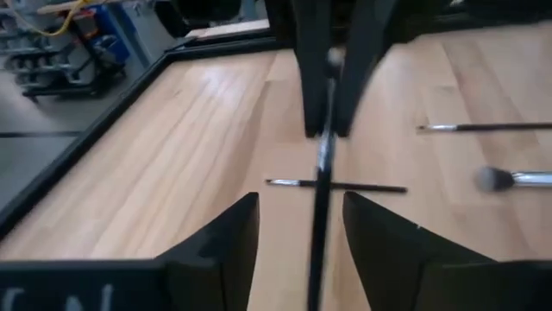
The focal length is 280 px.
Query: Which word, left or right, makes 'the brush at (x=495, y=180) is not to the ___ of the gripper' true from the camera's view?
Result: Left.
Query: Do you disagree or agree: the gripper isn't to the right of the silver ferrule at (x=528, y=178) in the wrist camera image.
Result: Agree.
